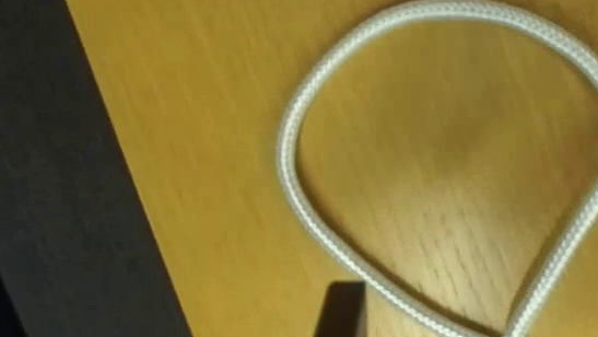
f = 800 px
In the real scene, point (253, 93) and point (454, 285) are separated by 85mm, point to point.
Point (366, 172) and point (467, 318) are 56mm apart.
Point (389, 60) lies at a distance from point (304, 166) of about 43mm.
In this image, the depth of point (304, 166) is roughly 251mm.
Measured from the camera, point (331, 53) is 238mm away.
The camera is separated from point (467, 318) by 244mm.
